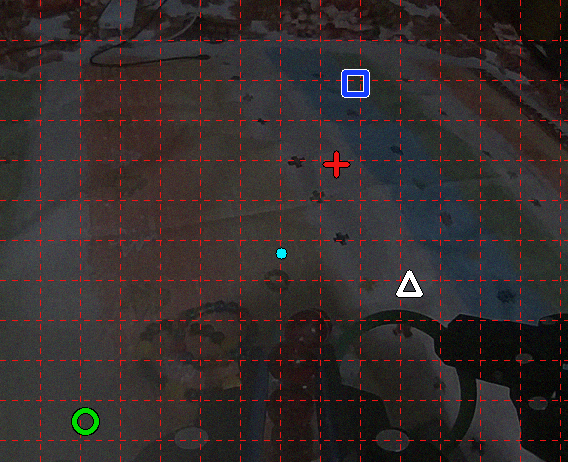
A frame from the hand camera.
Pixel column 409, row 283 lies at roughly 38.2 centimetres from the camera.
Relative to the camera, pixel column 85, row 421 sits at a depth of 24.3 centimetres.
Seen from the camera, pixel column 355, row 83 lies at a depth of 68.5 centimetres.
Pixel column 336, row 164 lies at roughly 48.5 centimetres from the camera.
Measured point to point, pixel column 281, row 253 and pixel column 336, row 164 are 15.2 centimetres apart.
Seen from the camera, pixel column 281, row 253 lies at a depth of 38.6 centimetres.
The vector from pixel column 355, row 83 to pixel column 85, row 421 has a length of 63.6 centimetres.
